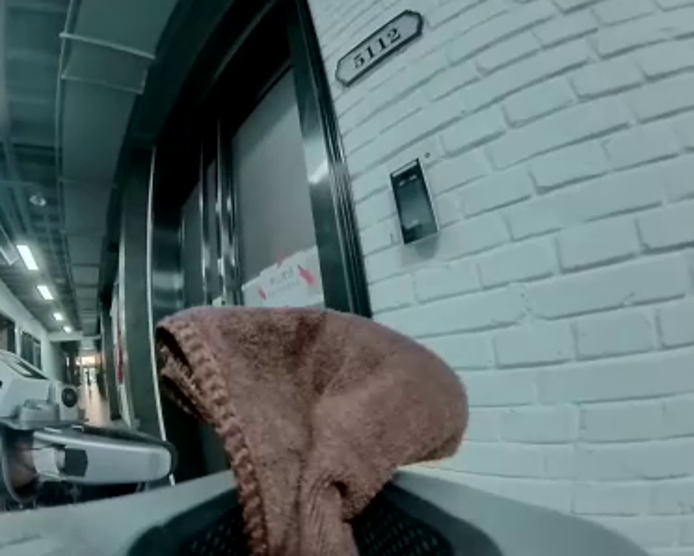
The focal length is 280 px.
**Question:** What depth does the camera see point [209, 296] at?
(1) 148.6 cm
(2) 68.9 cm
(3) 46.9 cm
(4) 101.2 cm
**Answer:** (1)

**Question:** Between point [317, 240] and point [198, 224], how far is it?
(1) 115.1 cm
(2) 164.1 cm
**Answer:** (2)

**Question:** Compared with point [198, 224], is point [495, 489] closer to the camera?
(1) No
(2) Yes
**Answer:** (2)

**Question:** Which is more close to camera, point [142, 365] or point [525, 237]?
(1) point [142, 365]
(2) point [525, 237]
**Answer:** (2)

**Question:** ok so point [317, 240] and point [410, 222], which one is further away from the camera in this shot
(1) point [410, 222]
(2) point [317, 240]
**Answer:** (2)

